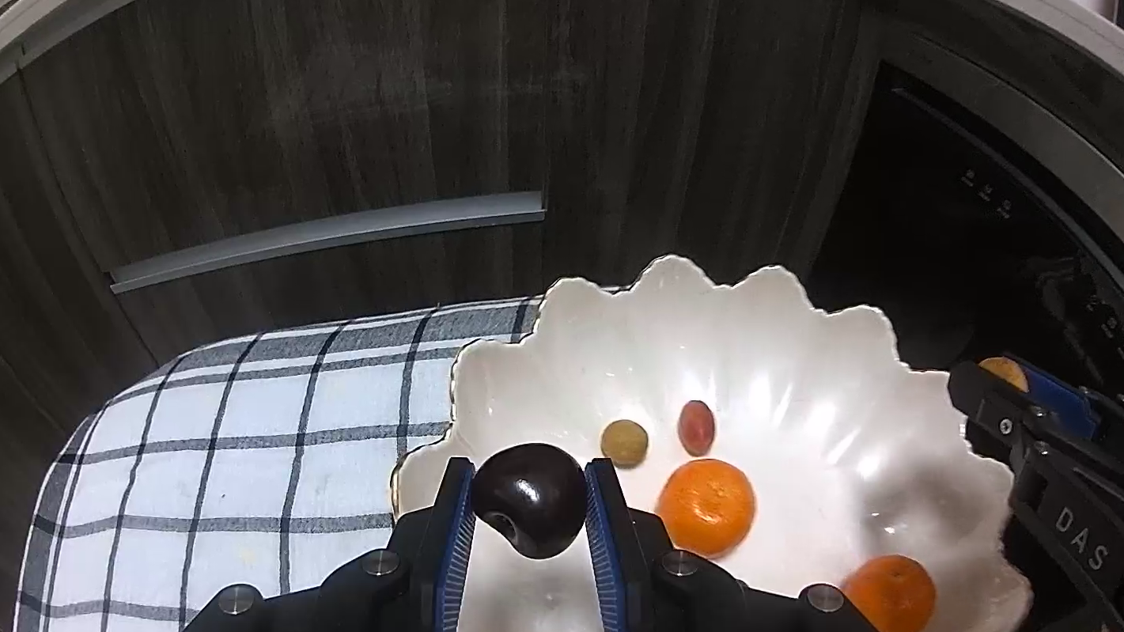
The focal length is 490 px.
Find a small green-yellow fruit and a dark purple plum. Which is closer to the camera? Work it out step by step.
Small green-yellow fruit: pixel (624, 442), depth ≈ 23.0 cm
Dark purple plum: pixel (529, 512), depth ≈ 10.9 cm
Compare the depths: 10.9 < 23.0
Closer to the camera: dark purple plum
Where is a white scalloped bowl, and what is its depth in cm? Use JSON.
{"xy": [836, 357], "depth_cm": 23.3}
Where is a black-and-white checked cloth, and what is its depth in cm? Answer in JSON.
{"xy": [219, 460], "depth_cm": 23.8}
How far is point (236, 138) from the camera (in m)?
0.402
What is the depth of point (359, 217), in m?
0.508
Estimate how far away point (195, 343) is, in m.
0.576
